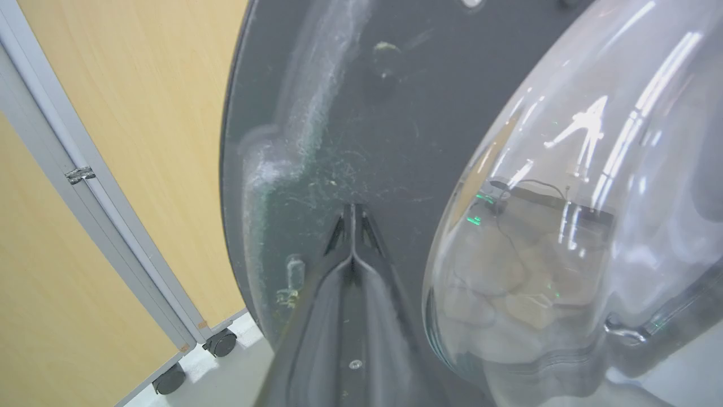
What distance separates the surface at (79, 50) from the camera? Roughly is fine. about 274 millimetres
I'm wondering how far the surface at (135, 303) is from the surface at (126, 99). Roughly is fine. about 320 millimetres
Give me the range from the camera to the surface at (187, 42). Roughly is fine. about 366 millimetres
Which has the larger distance to the camera, the surface at (126, 99) or the surface at (155, 320)? the surface at (155, 320)
How far into the scene is the surface at (166, 283), counting from the camera? Roughly is fine. about 451 millimetres
Between the surface at (79, 50) and the surface at (166, 283), how far is it? Roughly is fine. about 350 millimetres
Need depth of the surface at (135, 303) from the camera. Roughly is fine. about 430 millimetres
How far is the surface at (172, 253) from me, looking through this camera? Roughly is fine. about 435 millimetres
